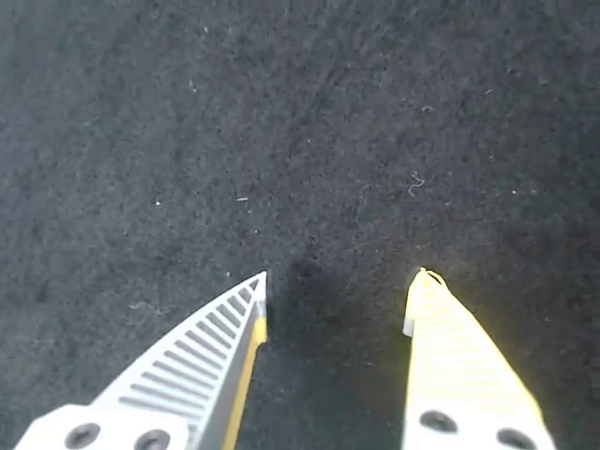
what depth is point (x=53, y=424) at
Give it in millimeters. I'd estimate 71 mm.
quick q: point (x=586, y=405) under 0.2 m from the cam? Yes.
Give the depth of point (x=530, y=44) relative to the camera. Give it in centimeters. I'd say 12.9 cm.
